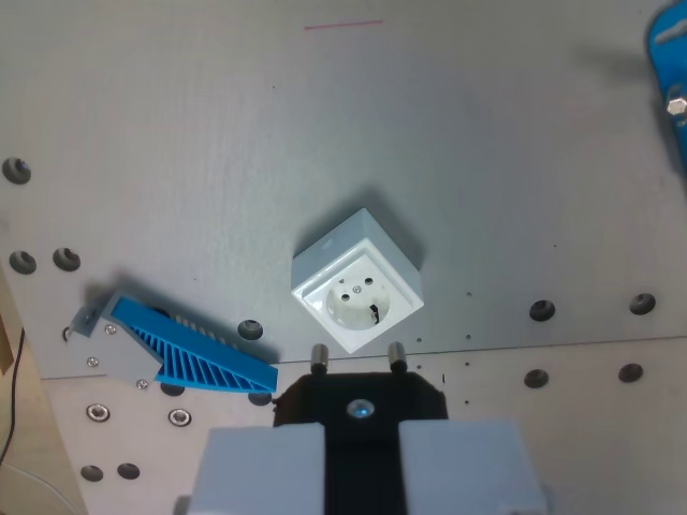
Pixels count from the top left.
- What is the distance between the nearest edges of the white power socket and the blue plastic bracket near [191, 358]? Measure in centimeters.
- Roughly 6.8 centimeters
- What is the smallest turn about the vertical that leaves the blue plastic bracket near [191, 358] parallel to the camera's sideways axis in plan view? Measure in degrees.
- Roughly 29°
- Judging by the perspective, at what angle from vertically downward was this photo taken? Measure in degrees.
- Roughly 28°
